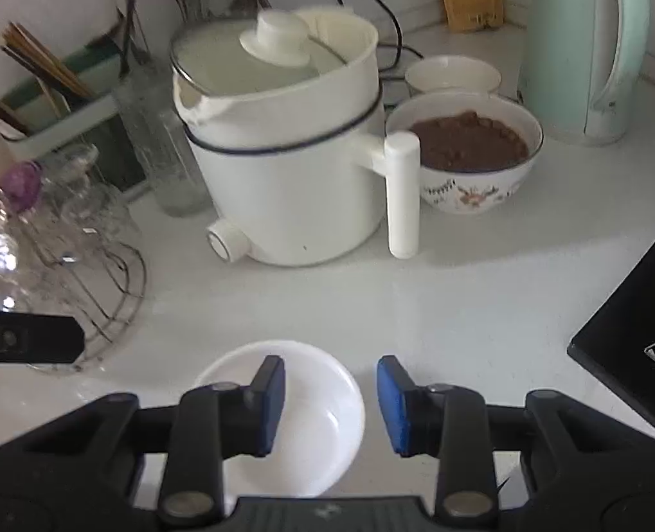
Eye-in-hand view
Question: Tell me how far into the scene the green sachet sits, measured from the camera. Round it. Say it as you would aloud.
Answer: no green sachet in view

Question: Tell me the distance from the viewpoint to the counter seen at (483, 293). Round it. Say it as you would aloud.
Answer: thirty-eight centimetres

Question: Can you see the pale green kettle?
Answer: yes

Question: Please give distance of pixel (168, 292) from the white electric pot seen at (287, 144). Round it. Say it as you would aloud.
Answer: twenty centimetres

